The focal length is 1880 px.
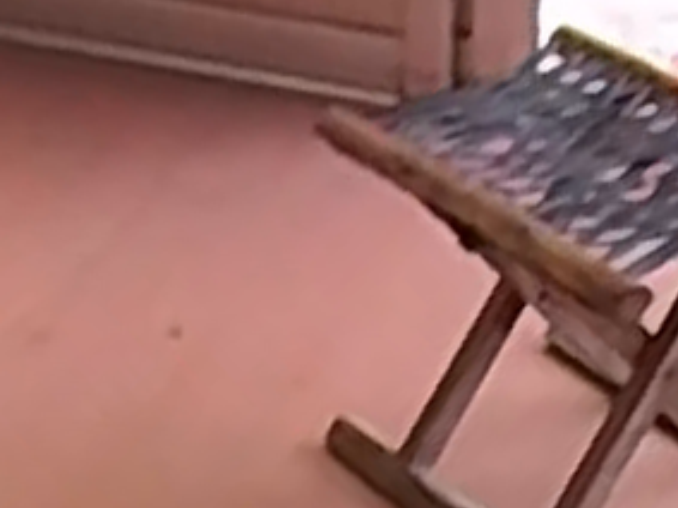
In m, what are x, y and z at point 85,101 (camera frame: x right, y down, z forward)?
(-0.260, -0.156, 1.938)

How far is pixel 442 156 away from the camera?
1312 mm

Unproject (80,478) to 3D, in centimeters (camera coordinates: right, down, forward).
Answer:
(-19.3, 16.7, 141.5)

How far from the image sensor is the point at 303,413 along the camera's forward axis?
1.499 m

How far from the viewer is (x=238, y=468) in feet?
4.727

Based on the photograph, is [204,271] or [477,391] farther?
[204,271]

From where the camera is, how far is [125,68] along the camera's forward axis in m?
1.965

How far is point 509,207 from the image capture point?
4.058ft

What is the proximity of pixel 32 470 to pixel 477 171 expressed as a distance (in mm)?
410

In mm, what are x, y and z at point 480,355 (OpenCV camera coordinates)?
(106, 76, 1406)

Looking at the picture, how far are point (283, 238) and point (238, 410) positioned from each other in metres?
0.248

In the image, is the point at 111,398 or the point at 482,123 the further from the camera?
the point at 111,398

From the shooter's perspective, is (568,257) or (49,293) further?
(49,293)

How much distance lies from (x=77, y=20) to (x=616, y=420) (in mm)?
898

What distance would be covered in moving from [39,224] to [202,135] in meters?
0.196

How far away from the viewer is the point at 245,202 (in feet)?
5.814

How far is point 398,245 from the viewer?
1.651 metres

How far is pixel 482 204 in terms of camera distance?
4.063 feet

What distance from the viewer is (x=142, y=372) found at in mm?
1551

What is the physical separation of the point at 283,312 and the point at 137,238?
0.651 feet

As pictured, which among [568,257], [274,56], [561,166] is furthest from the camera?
[274,56]

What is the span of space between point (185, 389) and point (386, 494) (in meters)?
0.214

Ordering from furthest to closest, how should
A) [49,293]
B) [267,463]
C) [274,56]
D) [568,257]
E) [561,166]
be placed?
1. [274,56]
2. [49,293]
3. [267,463]
4. [561,166]
5. [568,257]
